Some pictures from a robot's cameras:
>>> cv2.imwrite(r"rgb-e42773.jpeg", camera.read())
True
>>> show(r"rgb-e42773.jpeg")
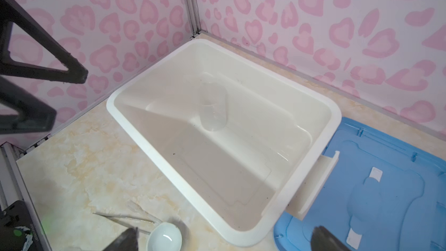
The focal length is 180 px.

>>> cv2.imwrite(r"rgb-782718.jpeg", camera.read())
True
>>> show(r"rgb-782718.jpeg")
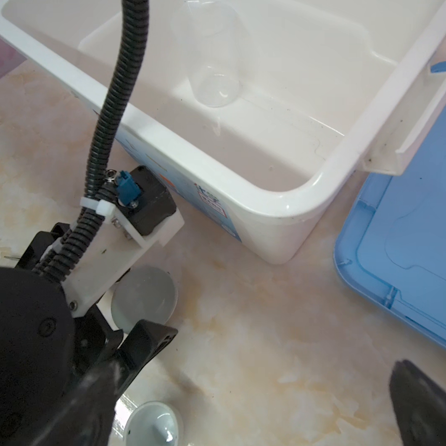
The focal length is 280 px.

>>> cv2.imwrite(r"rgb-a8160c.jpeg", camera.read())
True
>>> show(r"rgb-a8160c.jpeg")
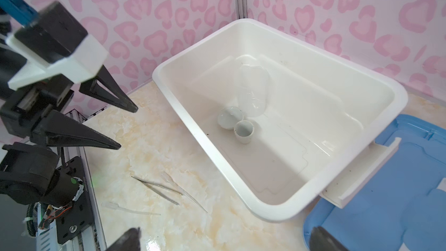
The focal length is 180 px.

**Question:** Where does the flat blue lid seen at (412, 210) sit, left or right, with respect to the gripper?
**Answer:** With the gripper as reference, the flat blue lid seen at (412, 210) sits to the right.

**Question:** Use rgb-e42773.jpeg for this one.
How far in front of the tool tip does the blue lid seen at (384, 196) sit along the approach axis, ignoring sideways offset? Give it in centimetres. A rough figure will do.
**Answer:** The along-axis distance from the fingertips to the blue lid seen at (384, 196) works out to 19 cm.

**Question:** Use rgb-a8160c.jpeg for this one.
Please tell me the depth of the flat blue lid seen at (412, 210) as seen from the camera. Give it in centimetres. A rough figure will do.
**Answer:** The flat blue lid seen at (412, 210) lies at roughly 28 cm from the camera.

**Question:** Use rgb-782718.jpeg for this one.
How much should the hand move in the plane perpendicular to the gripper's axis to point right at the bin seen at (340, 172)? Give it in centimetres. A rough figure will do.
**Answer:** The in-plane displacement between the gripper axis and the bin seen at (340, 172) amounts to 5 cm to the right and 4 cm up.

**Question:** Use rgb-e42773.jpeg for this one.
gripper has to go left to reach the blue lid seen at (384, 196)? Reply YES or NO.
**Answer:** NO.

